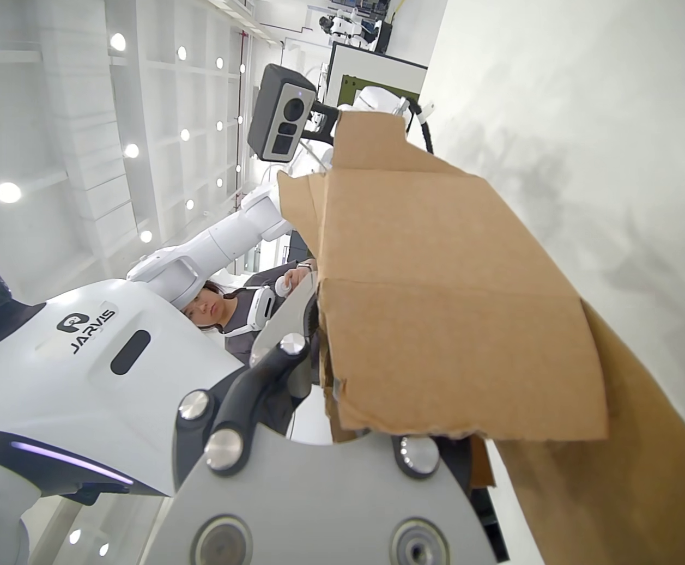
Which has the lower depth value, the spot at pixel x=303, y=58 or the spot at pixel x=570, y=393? spot at pixel x=570, y=393
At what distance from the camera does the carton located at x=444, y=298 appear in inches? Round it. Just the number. 3
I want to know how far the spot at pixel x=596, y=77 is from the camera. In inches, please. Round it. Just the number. 6
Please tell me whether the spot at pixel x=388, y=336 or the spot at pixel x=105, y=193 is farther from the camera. spot at pixel x=105, y=193
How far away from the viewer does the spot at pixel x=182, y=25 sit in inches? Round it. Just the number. 155
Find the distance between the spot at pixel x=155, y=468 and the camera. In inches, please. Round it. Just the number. 13
